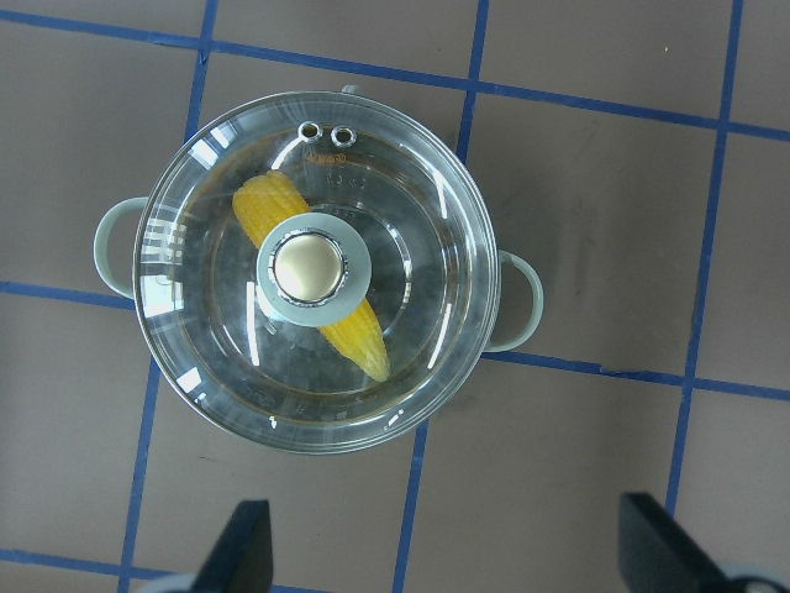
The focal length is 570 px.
Q1. Project the fingertip-to-lid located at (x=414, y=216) vector onto the approach axis: how long is it, in meters?
A1. 0.274 m.

Q2. lateral offset of the lid from the gripper fingers, in meters?
A2. 0.001 m left.

Q3. Would you say the end effector should go up or down, in its camera view, to point directly at the lid?
A3. Up.

